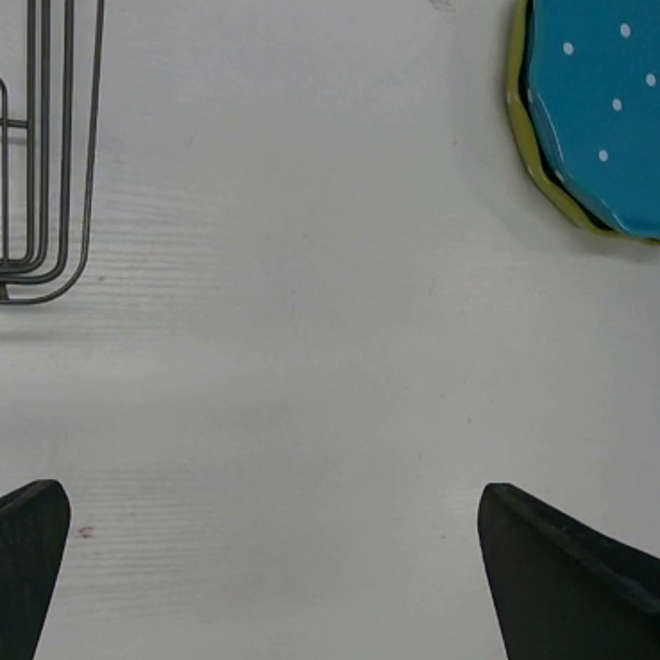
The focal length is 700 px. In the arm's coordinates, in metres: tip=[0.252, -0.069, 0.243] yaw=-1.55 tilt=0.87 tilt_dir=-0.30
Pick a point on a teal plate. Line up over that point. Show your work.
Teal plate: at (657, 70)
Spot straight below the gripper: (131, 416)
Error right in the picture ≈ 0.306 m
Error up in the picture ≈ 0.207 m
Picture right, in the arm's axes = (cos(yaw), sin(yaw)) = (cos(-1.55), sin(-1.55)) = (0.021, -1.000)
Picture up, in the arm's axes = (-sin(yaw), cos(yaw)) = (1.000, 0.021)
Move = error right · picture right + error up · picture up = 0.306 · (0.021, -1.000) + 0.207 · (1.000, 0.021) = (0.213, -0.302) m
Target = tip + move = (0.252, -0.069) + (0.213, -0.302) = (0.465, -0.371) m
Distance to move = √(0.213² + (-0.302)²) = 0.370 m
Lined up to begin with (within 0.02 m)? 0.370 ≥ 0.02, so no
